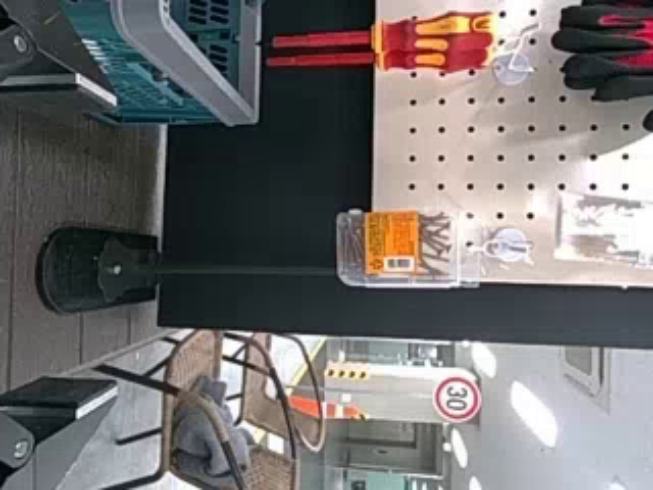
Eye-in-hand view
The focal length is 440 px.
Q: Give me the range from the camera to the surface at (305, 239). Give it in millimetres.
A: 506 millimetres
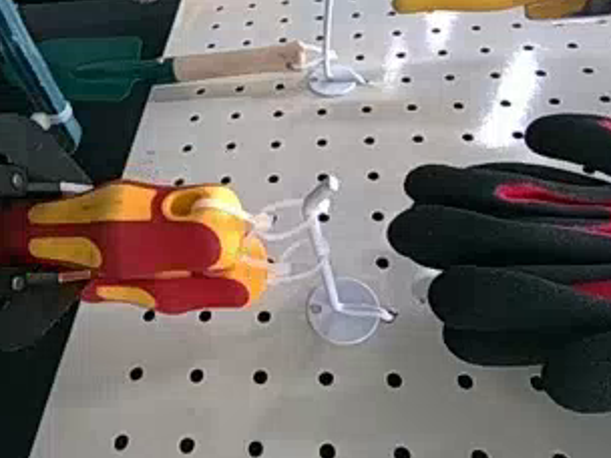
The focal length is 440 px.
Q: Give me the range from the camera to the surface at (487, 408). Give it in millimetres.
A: 185 millimetres
